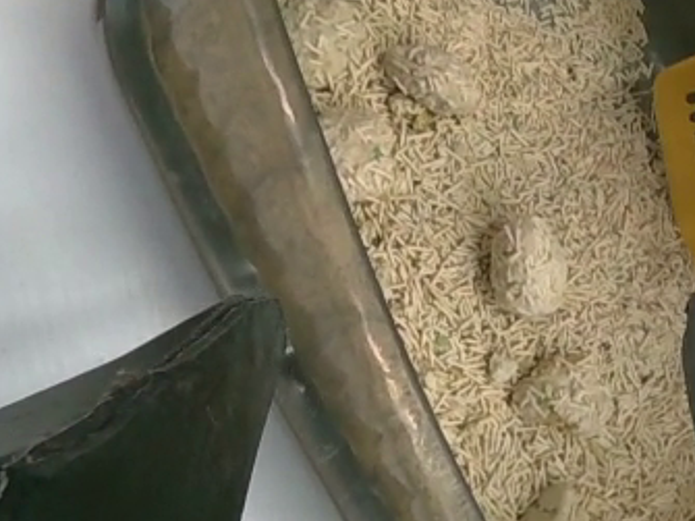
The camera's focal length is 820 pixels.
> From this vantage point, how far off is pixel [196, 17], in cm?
21.1 centimeters
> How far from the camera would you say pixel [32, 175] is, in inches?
11.1 inches
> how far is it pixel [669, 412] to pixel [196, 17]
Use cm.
23.7 centimeters
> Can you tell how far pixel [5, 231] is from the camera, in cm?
27.9 centimeters
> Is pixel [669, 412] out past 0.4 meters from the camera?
no
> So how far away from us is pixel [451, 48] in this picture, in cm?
31.4 centimeters
